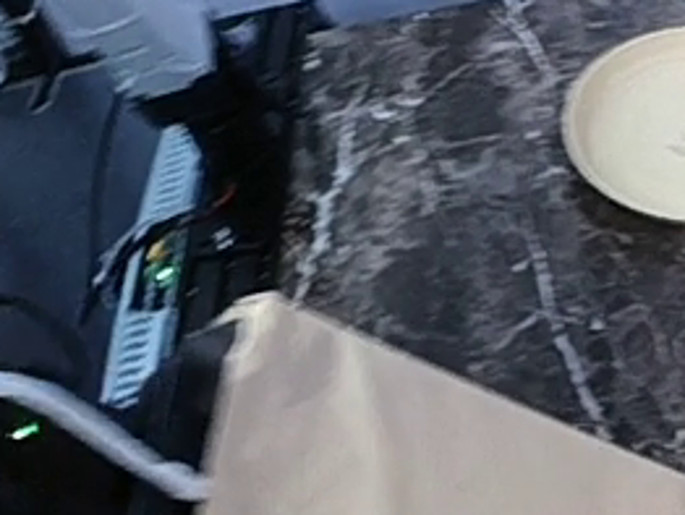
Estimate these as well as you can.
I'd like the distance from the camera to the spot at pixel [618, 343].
536 mm.
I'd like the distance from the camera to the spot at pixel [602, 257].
579 mm.
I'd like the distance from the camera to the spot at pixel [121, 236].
729 mm.
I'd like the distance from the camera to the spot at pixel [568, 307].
564 mm.
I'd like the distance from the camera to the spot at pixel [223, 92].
638 mm.
